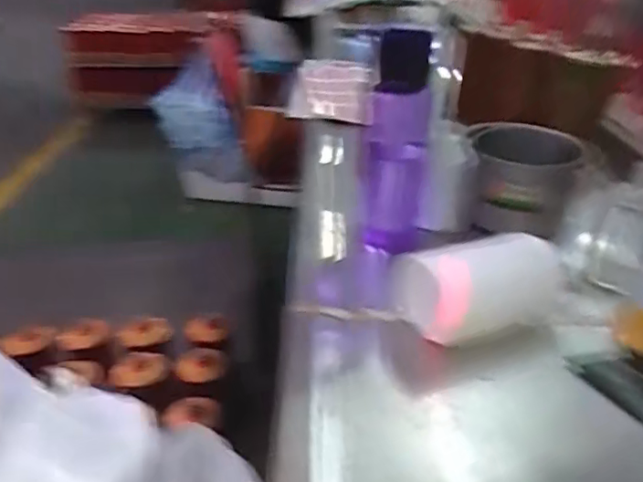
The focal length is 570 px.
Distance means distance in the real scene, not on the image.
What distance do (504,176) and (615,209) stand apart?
0.117 m

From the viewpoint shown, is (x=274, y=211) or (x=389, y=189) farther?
(x=274, y=211)

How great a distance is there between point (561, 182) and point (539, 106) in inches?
9.50

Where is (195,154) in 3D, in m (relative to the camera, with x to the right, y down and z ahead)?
(-0.288, -0.196, 1.293)

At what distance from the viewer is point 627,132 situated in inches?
34.48

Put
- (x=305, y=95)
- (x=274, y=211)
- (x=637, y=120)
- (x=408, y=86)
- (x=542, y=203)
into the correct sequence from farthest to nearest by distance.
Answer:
(x=274, y=211) > (x=305, y=95) > (x=637, y=120) > (x=542, y=203) > (x=408, y=86)

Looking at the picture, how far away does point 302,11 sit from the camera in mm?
2037

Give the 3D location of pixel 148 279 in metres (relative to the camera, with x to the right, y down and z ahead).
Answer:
(-0.570, 0.128, 1.872)

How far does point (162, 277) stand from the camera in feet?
6.029

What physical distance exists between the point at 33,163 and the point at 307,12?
1326mm

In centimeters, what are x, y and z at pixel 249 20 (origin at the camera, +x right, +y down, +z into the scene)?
(-28.4, -87.5, 225.2)

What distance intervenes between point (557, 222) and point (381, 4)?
1.703 meters

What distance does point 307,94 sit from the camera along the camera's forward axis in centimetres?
105.8

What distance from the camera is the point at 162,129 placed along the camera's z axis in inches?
47.63

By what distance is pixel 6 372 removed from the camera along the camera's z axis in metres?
0.201

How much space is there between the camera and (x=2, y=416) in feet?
0.594

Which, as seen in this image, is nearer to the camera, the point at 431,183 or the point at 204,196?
the point at 431,183

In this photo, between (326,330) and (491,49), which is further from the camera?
(491,49)

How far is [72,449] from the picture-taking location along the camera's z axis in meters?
0.189

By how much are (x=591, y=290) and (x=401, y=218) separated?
0.733 feet

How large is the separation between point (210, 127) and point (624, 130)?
81.8cm

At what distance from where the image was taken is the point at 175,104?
1.249 m

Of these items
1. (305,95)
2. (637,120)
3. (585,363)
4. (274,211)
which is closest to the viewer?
(585,363)
